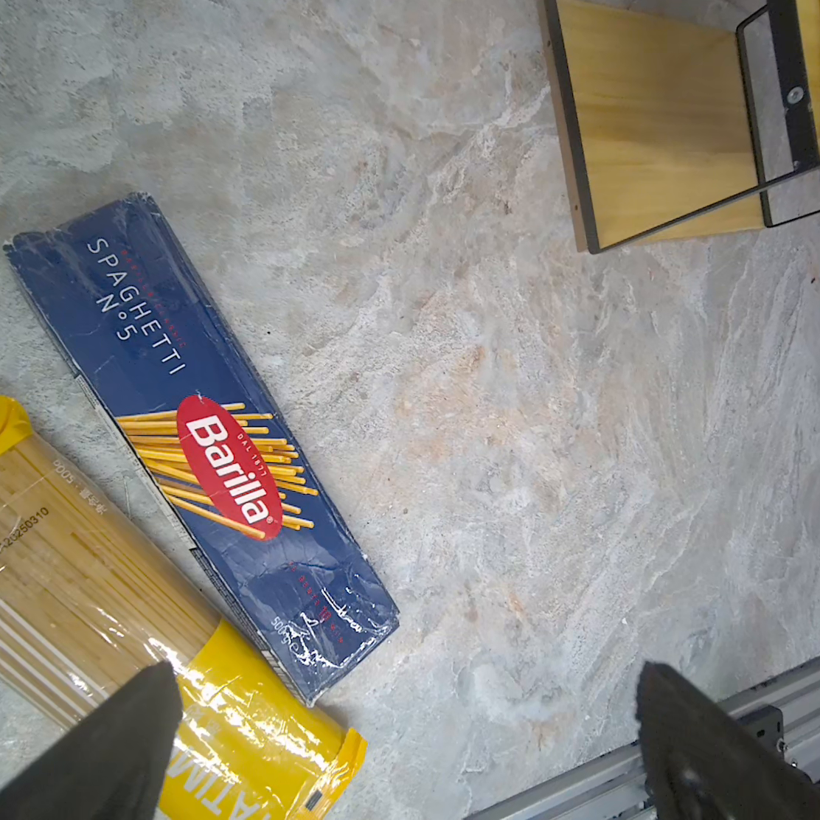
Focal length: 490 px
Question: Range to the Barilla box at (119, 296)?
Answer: Somewhere near 24.5 cm.

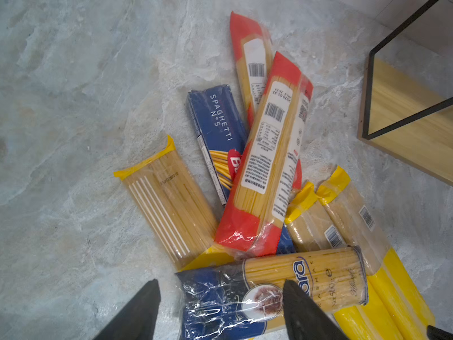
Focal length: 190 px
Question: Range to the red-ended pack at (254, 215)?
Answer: Somewhere near 24.3 cm.

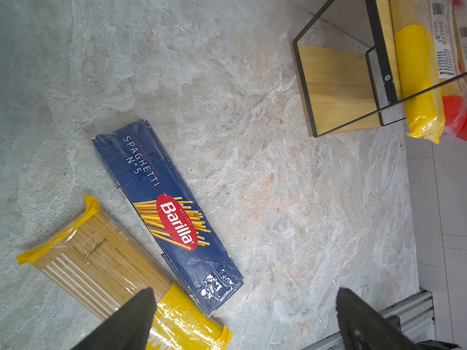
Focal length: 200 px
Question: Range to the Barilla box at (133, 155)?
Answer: Somewhere near 25.5 cm.

